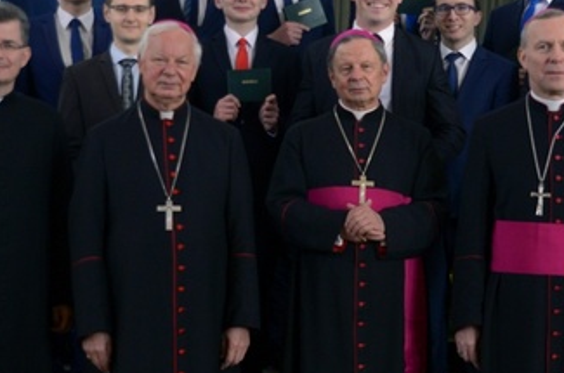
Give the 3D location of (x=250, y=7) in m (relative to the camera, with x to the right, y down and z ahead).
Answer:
(-0.12, -0.67, 5.03)

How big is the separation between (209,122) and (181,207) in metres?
0.30

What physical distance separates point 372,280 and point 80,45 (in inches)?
66.6

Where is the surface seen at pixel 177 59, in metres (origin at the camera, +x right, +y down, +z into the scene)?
(-0.32, -0.39, 4.12)

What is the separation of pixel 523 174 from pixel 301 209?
0.72 meters

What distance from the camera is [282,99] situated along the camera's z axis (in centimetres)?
511

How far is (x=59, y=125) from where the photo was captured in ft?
14.0

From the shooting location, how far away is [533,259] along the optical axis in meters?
3.99

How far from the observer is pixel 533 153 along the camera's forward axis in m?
4.05

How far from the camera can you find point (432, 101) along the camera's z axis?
4728 mm

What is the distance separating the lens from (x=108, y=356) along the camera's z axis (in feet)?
13.2

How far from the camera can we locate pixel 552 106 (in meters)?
4.08

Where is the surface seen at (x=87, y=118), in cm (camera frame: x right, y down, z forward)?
(-68, -24, 475)

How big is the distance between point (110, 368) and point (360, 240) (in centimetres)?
87

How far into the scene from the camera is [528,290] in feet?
13.1

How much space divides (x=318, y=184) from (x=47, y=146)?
867 millimetres

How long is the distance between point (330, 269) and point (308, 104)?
742mm

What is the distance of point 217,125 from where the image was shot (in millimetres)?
4203
